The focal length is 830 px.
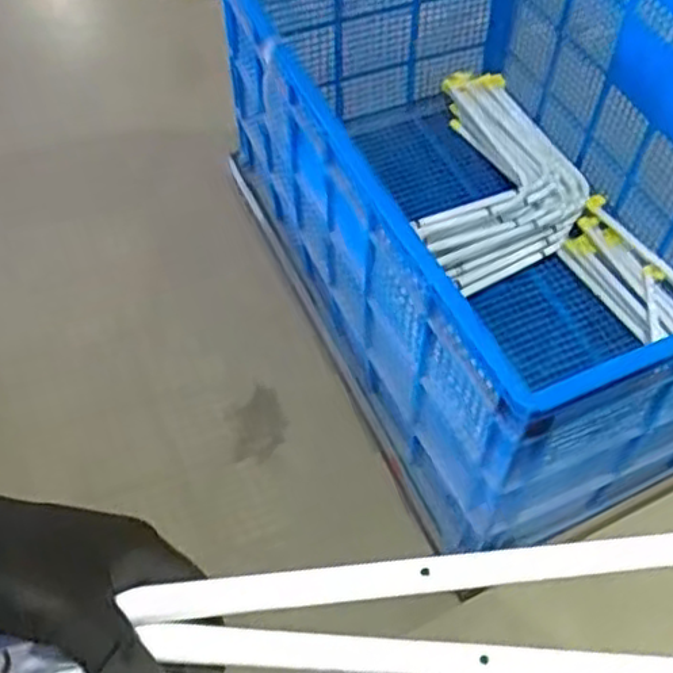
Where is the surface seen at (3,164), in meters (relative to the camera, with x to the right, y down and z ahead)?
(-0.811, -0.424, 2.116)

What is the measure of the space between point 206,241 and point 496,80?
2.565ft

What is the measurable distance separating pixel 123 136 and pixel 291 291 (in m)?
0.651

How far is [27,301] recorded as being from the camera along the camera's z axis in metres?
2.083

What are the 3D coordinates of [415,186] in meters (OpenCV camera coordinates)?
(0.175, -0.335, 1.836)

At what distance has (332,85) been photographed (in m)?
1.828

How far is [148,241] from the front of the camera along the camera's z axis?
6.777 ft

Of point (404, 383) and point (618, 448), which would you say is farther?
point (404, 383)

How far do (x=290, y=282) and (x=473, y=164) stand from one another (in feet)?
1.575

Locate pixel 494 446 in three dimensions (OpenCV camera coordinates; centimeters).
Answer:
(20.5, 14.1, 107.1)

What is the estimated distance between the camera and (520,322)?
5.419 ft

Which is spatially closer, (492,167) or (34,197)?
(492,167)

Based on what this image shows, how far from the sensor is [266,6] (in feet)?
5.166

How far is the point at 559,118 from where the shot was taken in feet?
5.935

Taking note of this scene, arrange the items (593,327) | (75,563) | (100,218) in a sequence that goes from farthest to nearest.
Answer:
(100,218) > (593,327) > (75,563)

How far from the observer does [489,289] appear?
5.466ft

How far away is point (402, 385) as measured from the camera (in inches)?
51.91

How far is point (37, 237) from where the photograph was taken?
2.099 m

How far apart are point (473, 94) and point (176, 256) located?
0.805m

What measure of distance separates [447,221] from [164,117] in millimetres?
907

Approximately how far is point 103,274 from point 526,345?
3.505 feet

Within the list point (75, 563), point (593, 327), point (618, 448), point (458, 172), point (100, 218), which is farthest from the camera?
point (100, 218)

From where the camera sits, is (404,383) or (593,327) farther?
(593,327)
